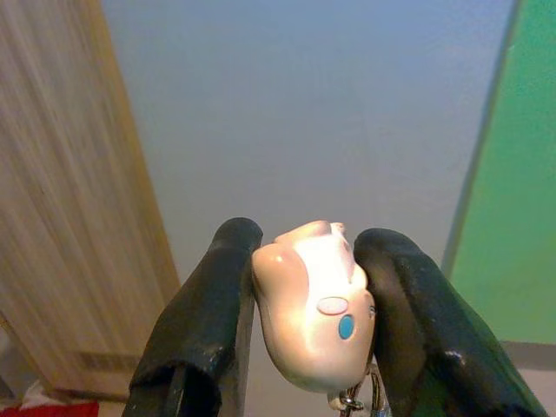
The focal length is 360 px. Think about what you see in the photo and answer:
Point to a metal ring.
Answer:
(356,401)

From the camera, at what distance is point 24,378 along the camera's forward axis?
32.68 inches

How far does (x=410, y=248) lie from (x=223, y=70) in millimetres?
217

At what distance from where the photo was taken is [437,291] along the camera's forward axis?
0.211 ft

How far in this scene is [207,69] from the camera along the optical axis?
0.830 feet

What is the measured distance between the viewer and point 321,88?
0.824ft

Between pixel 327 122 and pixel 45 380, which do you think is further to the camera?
pixel 45 380

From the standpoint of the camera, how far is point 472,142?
0.856 ft

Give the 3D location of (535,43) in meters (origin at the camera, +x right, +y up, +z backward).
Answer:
(0.163, 0.106, -0.225)

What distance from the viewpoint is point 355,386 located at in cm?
7.3

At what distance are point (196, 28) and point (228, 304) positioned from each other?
0.23m

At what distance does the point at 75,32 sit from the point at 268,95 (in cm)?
30.4

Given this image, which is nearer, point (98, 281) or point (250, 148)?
point (250, 148)

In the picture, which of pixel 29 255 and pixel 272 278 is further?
pixel 29 255

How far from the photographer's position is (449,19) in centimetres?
22.1

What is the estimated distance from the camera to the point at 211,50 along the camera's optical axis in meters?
0.24

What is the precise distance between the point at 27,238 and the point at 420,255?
2.293 ft

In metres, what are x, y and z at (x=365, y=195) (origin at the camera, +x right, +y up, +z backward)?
(0.070, 0.011, -0.295)

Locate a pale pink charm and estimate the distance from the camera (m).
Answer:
(312, 299), 0.072 m
